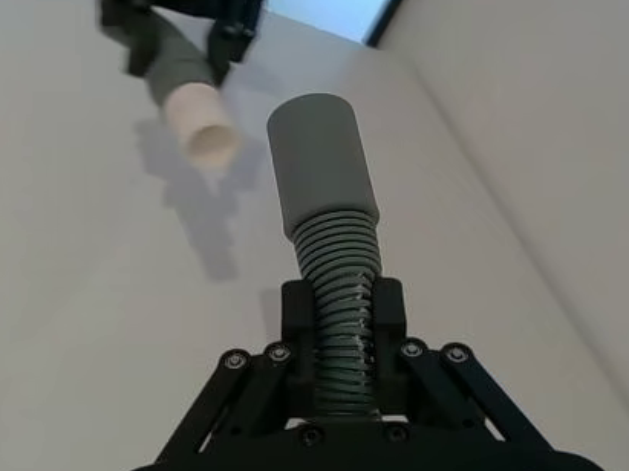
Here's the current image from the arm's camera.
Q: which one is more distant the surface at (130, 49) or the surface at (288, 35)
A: surface at (288, 35)
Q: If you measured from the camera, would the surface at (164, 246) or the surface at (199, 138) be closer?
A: surface at (199, 138)
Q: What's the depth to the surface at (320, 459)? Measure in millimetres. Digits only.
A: 111
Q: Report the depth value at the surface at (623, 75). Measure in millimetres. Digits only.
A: 547
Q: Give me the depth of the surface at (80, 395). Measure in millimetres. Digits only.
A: 292
